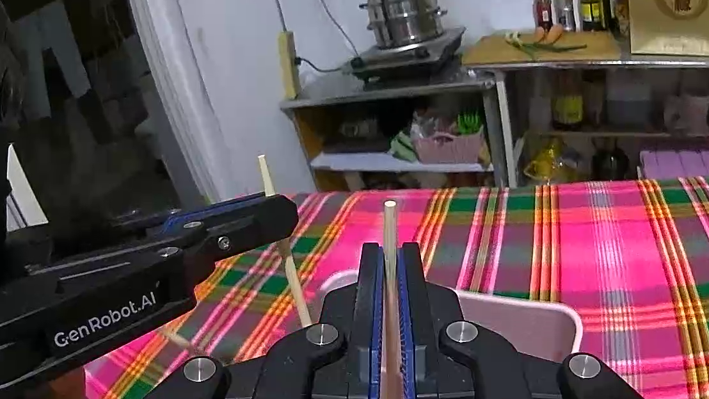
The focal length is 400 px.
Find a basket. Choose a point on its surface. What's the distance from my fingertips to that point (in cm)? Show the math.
Where the fingertips would meet: pixel (389, 265), depth ~ 12.9 cm
Basket: pixel (443, 146), depth ~ 117.9 cm
Ahead = object depth - fingertip depth = 117.9 - 12.9 = 105.0 cm
Right of the fingertips ~ 17.2 cm
Down from the fingertips ~ -6.5 cm
Distance = sqrt(ahead**2 + right**2 + down**2) = sqrt(105.0**2 + 17.2**2 + (-6.5)**2) = 106.6 cm
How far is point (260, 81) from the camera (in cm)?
124.2
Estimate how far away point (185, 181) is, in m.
1.798
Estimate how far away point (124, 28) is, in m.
2.329
